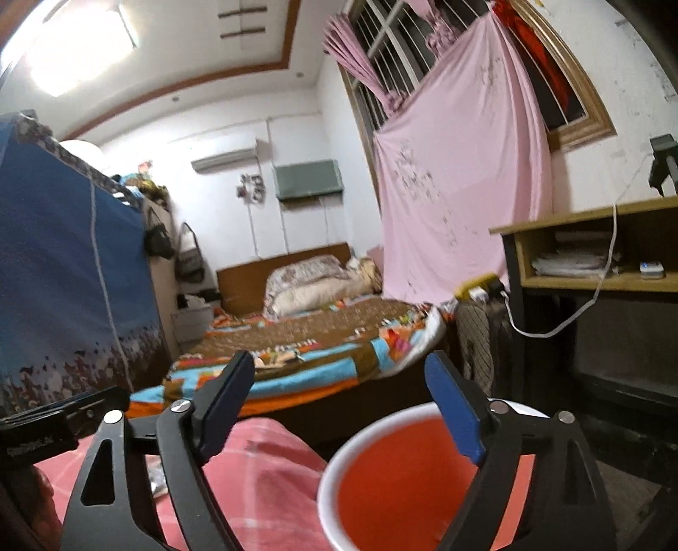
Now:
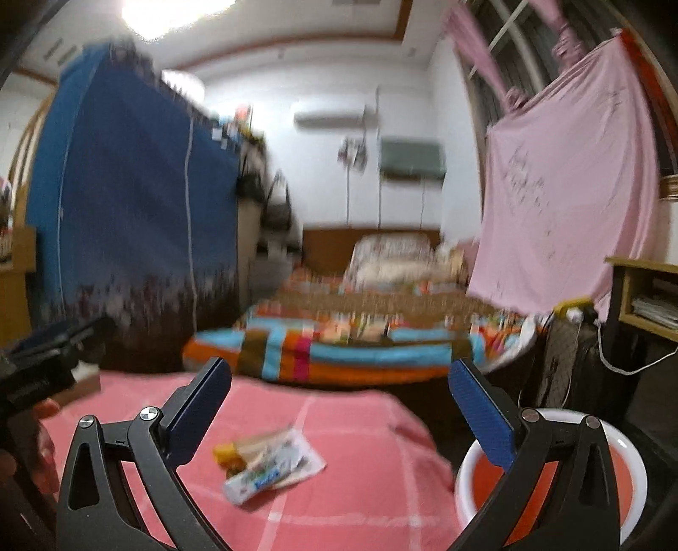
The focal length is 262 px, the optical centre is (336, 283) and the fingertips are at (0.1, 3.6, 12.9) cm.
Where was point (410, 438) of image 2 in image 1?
[269, 453]
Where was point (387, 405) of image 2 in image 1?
[261, 427]
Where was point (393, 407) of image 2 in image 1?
[269, 428]
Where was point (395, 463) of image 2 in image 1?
[239, 476]
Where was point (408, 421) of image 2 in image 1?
[279, 437]
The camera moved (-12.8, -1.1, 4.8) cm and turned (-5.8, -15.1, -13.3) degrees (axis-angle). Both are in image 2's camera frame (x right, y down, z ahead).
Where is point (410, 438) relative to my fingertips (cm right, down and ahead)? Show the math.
Match in image 1: (269, 453)
Lens distortion: too large to triangulate
Estimated depth ≈ 25.6 cm
Right of the camera ≈ 8.7 cm
Down from the camera ≈ 18.1 cm
Offset = (right, down, depth) - fingertips = (8.7, 18.1, 25.6) - (0.1, 3.6, 12.9) = (8.6, 14.5, 12.7) cm
Between the fingers? no
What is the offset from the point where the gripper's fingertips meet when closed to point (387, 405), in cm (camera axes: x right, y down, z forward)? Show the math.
Match in image 1: (261, 427)
Lens distortion: too large to triangulate
Estimated depth ≈ 32.0 cm
Right of the camera ≈ 6.9 cm
Down from the camera ≈ 16.4 cm
Offset = (right, down, depth) - fingertips = (6.9, 16.4, 32.0) - (0.1, 3.6, 12.9) = (6.8, 12.8, 19.1) cm
Between the fingers? no
